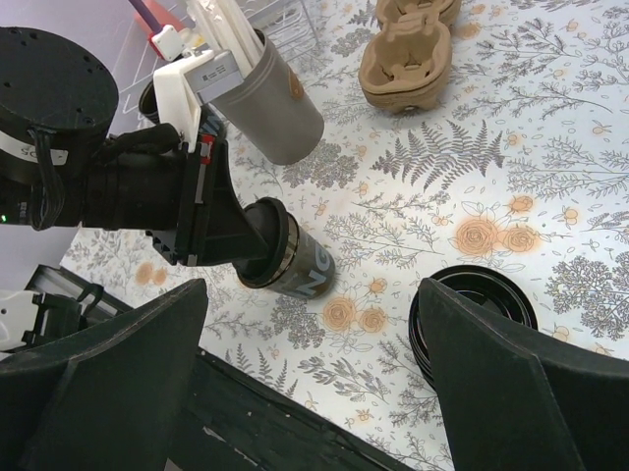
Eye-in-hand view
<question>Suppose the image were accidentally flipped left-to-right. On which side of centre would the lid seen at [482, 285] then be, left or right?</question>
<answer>left</answer>
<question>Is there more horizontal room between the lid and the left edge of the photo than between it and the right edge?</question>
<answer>yes</answer>
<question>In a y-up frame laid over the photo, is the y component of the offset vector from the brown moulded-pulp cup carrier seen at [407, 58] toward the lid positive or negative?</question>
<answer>negative</answer>
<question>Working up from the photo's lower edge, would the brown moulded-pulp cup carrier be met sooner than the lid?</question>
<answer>no</answer>
